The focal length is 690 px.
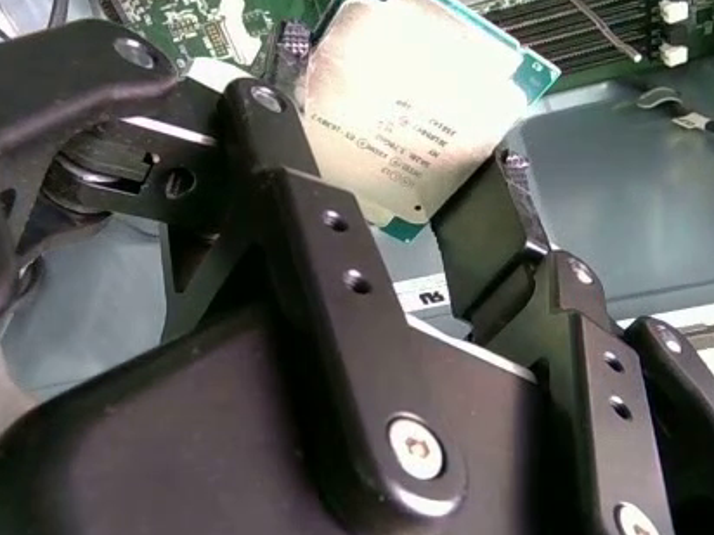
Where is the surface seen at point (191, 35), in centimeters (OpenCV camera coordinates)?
(-7.4, -10.3, 30.3)

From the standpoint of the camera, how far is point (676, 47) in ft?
0.946

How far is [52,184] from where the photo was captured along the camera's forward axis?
0.102 metres

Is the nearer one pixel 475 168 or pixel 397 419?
pixel 397 419

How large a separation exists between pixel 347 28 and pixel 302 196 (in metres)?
0.057

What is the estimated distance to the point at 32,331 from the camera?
30.8 centimetres

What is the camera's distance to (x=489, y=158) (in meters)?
0.154

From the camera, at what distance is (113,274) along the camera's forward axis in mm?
322

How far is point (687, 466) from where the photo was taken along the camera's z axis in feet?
0.363

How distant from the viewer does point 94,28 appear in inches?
4.09

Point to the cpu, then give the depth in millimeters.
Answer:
(416, 109), 145 millimeters

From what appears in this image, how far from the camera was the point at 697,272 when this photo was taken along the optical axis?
0.232 meters

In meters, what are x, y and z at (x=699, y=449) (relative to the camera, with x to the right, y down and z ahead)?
(0.054, 0.029, 0.110)

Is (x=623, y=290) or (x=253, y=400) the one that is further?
(x=623, y=290)

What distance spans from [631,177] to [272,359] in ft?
0.775

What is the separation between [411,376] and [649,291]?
18.1 cm

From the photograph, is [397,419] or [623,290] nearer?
[397,419]

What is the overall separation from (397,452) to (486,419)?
0.99 inches
